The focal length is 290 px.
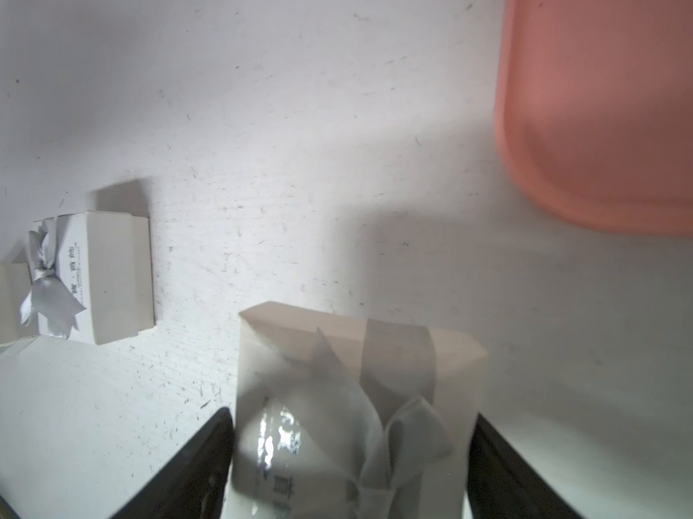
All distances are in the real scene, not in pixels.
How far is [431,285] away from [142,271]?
18.6 cm

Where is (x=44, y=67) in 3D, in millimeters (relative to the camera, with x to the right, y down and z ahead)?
(-272, -161, 261)

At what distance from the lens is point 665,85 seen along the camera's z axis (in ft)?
0.272

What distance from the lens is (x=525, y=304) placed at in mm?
104

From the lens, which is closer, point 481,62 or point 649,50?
point 649,50

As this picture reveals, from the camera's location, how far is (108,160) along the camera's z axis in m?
0.219

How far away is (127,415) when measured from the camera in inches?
8.80

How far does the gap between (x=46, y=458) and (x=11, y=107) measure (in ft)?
1.093

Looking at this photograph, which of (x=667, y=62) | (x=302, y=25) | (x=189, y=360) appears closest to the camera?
(x=667, y=62)

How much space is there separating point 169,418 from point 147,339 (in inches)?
2.08

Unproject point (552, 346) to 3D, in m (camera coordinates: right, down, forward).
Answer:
(0.072, 0.028, 0.101)

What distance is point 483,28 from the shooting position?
4.13 inches

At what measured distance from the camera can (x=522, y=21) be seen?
0.314ft

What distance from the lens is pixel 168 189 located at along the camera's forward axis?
0.189 metres

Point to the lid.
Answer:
(360,360)

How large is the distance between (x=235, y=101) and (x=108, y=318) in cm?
14.2

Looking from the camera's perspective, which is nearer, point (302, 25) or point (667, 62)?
point (667, 62)

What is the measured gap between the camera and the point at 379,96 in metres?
0.123
